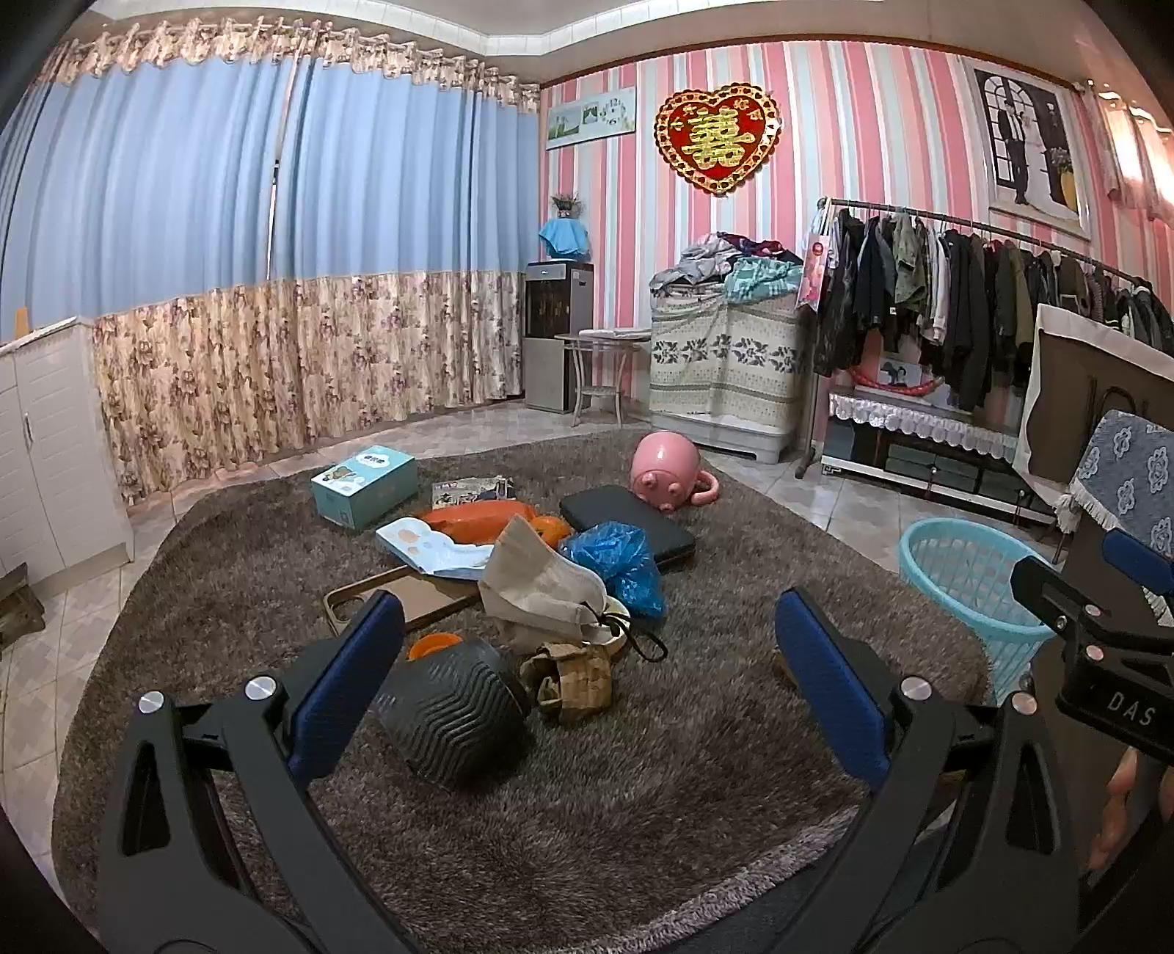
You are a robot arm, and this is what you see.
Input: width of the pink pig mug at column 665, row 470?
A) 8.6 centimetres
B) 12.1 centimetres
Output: A)
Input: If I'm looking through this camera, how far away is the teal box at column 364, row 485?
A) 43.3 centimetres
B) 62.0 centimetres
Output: A)
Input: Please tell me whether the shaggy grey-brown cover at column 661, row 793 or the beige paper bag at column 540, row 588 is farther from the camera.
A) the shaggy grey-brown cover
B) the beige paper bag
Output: B)
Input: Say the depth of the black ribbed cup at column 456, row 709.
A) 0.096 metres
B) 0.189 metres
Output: B)
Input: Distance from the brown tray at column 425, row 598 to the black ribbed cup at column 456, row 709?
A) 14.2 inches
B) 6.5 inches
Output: B)
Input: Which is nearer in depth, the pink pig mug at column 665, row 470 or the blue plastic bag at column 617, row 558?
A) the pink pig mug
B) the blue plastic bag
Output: B)
